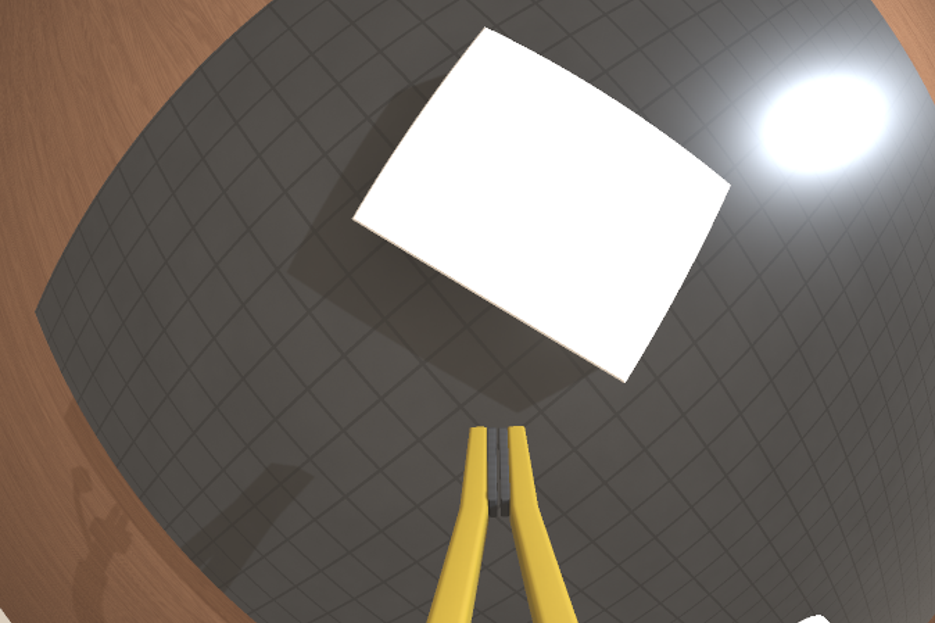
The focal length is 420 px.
left/right shift for the spot at pixel column 333, row 355 = 3.1 inches to the left
depth of the spot at pixel column 663, row 325 = 7.8 inches
measured fingertip distance to the box at column 547, row 201 = 3.6 inches
the spot at pixel column 663, row 325 horizontal offset from tool tip = 3.3 inches to the right
gripper approach distance the spot at pixel column 333, row 355 = 2.6 inches
the spot at pixel column 470, row 282 left-right offset from the fingertips = 0.4 inches to the left
